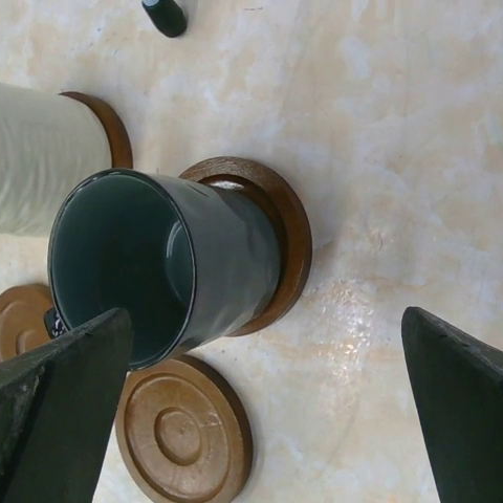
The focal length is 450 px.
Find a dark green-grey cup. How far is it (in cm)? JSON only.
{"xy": [148, 272], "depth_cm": 26.6}
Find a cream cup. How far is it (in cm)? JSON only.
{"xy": [1, 157], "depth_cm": 24.3}
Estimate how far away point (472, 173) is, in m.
0.222
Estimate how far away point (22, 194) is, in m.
0.259
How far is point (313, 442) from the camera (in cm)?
27.0
